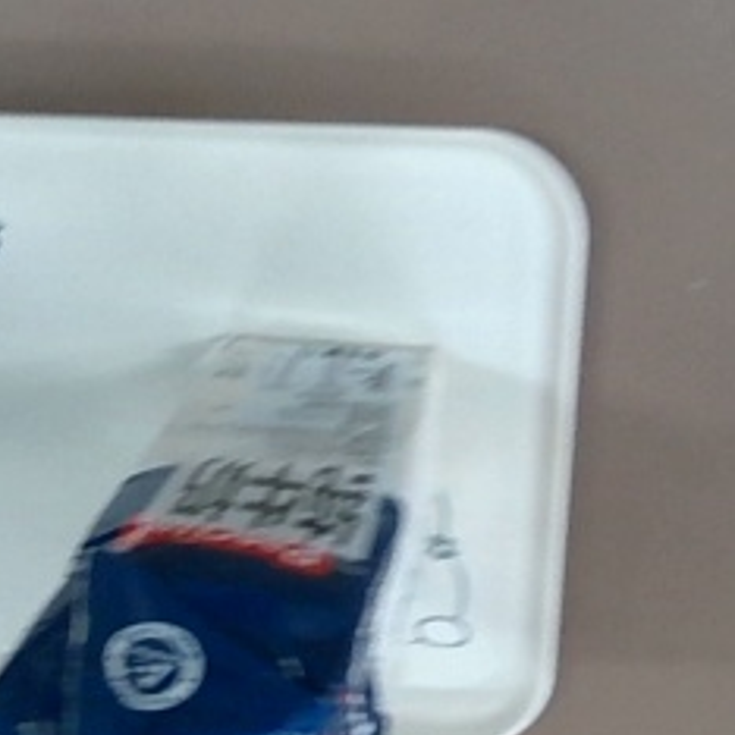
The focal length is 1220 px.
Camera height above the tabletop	37.8cm
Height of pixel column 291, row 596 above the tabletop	16.6cm
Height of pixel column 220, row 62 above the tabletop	0.0cm
